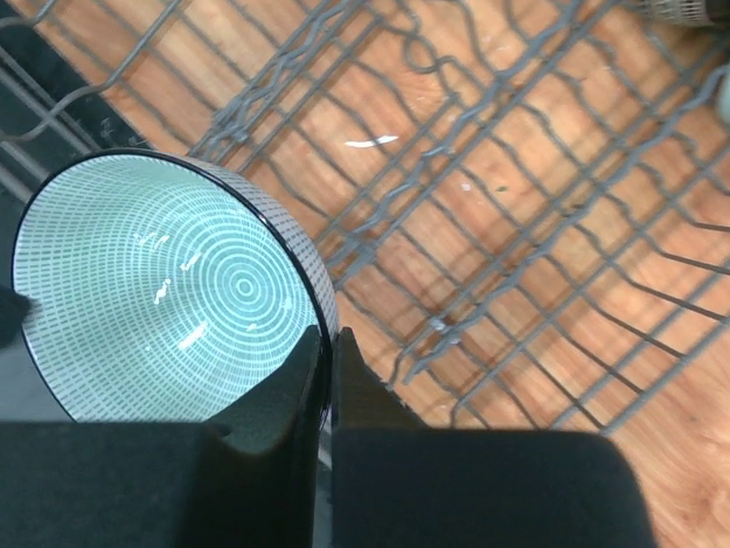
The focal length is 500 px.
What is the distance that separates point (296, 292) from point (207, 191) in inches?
1.77

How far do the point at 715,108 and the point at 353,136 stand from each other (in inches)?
9.64

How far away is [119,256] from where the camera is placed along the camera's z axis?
0.172 m

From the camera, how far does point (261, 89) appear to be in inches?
12.98

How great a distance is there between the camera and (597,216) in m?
0.355

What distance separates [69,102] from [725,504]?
0.562 m

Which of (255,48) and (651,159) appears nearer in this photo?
(255,48)

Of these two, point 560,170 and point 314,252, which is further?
point 560,170

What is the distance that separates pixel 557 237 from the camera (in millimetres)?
349

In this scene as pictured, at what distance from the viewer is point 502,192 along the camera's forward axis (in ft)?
1.147

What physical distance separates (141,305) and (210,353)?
3.1 cm

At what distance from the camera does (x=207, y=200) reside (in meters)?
0.164

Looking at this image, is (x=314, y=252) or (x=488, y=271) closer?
(x=314, y=252)

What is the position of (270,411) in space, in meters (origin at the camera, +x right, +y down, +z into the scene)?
(-0.016, 0.023, 0.083)

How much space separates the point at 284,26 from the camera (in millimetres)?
323

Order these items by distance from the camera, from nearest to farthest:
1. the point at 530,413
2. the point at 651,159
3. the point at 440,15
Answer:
the point at 440,15 → the point at 651,159 → the point at 530,413

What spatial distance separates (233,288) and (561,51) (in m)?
0.271

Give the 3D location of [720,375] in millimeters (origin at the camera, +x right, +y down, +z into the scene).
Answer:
(268, 77, 384)

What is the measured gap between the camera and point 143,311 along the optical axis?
0.182 meters

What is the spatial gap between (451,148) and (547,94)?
73 mm

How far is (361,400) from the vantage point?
0.089m

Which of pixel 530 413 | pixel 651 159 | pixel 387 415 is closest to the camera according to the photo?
pixel 387 415

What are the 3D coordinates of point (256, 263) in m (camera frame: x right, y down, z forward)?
(-0.039, -0.004, 0.178)
